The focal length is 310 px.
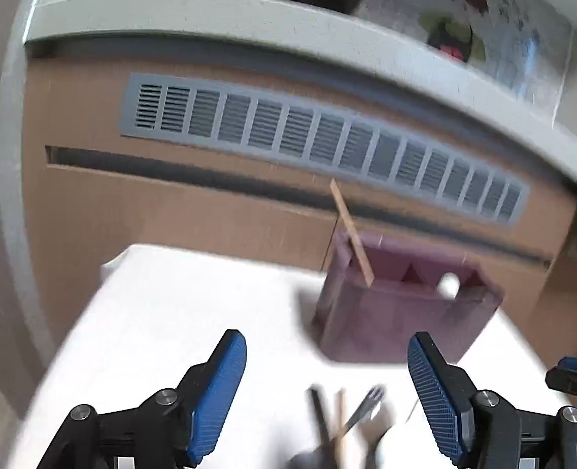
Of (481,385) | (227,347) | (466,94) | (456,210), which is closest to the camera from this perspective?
(227,347)

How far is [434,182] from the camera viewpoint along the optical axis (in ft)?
1.248

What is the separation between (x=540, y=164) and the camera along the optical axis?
36.5 centimetres

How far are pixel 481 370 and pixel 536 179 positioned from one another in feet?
1.021

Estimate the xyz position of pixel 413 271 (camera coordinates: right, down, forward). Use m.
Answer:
(0.135, 0.039, 0.318)

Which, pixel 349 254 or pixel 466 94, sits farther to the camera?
pixel 466 94

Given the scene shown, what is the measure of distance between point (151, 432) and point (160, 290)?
0.292 metres

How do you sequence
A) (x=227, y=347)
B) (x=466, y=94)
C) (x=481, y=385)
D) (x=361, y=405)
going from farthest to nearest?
(x=466, y=94), (x=481, y=385), (x=361, y=405), (x=227, y=347)

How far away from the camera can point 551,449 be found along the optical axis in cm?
4.5

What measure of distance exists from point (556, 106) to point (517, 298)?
0.937m

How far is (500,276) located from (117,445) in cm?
56.5

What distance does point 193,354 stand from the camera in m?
0.262

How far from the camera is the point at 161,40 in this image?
0.303 m

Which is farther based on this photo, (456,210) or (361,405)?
(456,210)

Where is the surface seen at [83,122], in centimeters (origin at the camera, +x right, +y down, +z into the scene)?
(-27.8, -15.2, 33.5)

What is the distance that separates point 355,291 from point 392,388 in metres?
0.116

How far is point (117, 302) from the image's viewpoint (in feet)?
0.963

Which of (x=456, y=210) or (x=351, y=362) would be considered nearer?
(x=351, y=362)

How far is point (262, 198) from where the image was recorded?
39.5 cm

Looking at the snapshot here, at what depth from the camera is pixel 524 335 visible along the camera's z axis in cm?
51.4

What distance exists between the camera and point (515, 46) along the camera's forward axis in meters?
0.732

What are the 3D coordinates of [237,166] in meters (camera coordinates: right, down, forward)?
(-0.062, -0.083, 0.371)

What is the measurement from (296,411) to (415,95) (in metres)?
0.368
